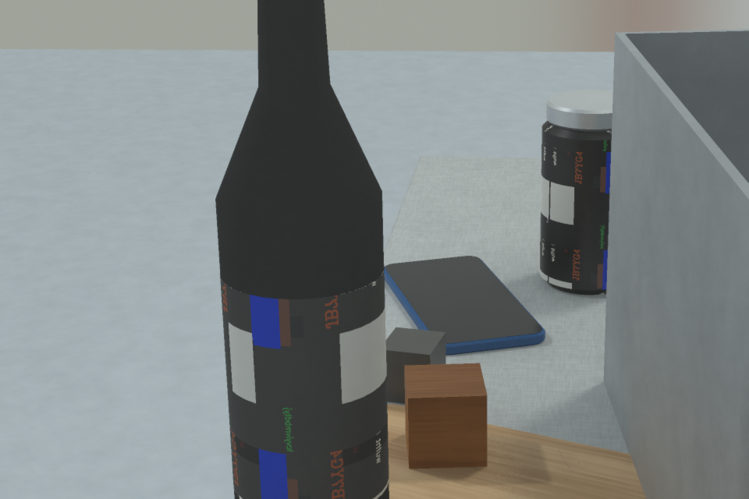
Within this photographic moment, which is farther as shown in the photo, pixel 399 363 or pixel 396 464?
pixel 399 363

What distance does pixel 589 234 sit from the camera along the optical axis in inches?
40.06

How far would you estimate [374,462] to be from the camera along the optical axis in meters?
0.679

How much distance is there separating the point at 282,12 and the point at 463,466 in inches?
11.81

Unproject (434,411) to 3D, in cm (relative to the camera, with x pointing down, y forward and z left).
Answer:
(8.8, 78.6, -3.3)

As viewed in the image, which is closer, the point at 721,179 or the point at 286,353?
the point at 721,179

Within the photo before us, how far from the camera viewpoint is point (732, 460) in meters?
0.567

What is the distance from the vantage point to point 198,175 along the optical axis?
3897 millimetres

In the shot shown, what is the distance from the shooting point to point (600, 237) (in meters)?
1.018

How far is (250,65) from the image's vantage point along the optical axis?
203.62 inches

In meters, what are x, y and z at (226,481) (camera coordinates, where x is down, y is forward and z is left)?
(0.369, 2.299, 0.235)

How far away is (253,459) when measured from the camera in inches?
26.43

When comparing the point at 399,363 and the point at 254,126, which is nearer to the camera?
the point at 254,126

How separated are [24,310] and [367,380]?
2.455 metres

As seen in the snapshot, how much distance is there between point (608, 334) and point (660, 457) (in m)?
0.169

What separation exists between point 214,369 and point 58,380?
0.287 m

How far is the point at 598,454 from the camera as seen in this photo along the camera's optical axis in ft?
2.650
